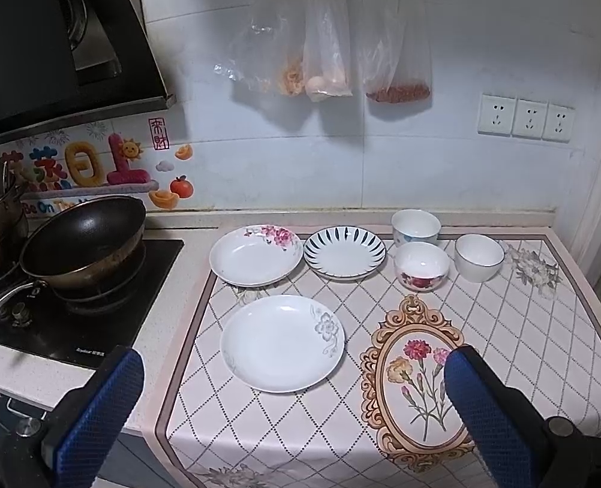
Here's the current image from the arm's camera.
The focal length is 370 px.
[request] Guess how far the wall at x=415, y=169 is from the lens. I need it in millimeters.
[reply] 796mm.
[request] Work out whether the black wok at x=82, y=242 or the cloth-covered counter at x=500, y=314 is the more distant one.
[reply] The black wok.
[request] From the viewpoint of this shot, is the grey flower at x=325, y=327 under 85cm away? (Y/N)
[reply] Y.
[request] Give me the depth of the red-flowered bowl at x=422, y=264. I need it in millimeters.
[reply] 710mm.
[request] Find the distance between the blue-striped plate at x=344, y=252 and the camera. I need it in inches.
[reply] 31.9in.
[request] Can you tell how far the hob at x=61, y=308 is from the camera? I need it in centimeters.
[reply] 68.4cm.
